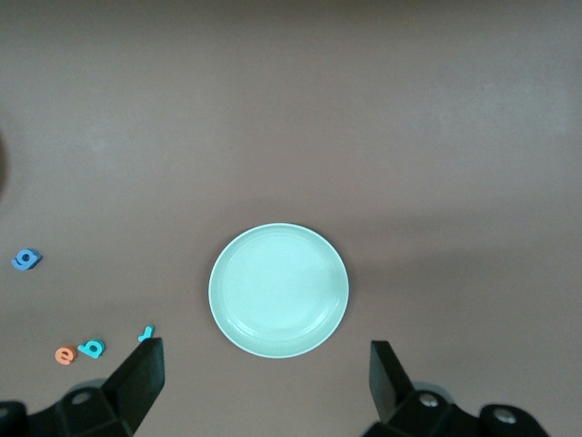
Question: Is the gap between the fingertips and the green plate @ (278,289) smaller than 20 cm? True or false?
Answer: false

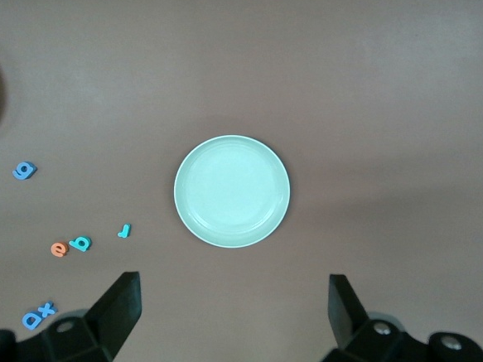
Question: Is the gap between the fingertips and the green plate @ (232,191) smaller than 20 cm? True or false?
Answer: false

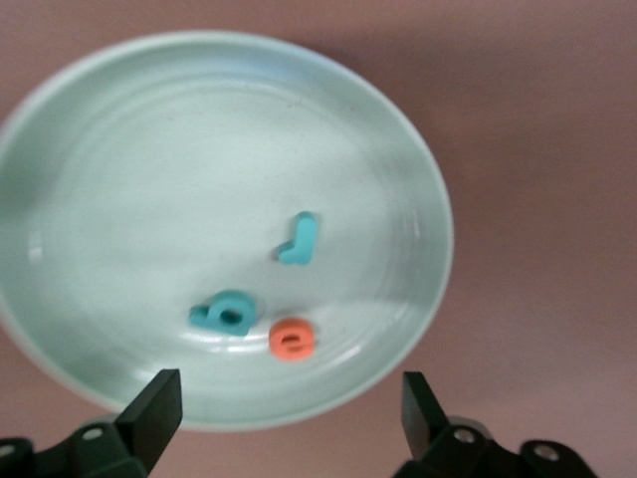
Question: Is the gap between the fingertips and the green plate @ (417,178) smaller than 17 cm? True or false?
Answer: true

